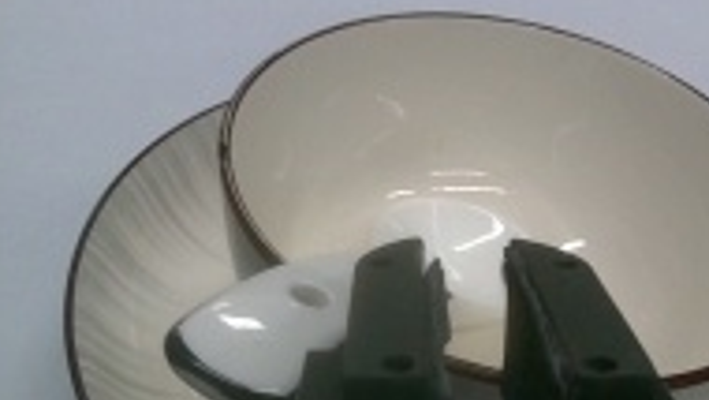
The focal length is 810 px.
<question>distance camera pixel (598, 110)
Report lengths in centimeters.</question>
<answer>19.8 centimetres</answer>
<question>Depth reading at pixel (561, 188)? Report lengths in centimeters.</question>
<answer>20.1 centimetres</answer>
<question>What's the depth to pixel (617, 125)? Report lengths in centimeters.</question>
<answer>19.5 centimetres</answer>
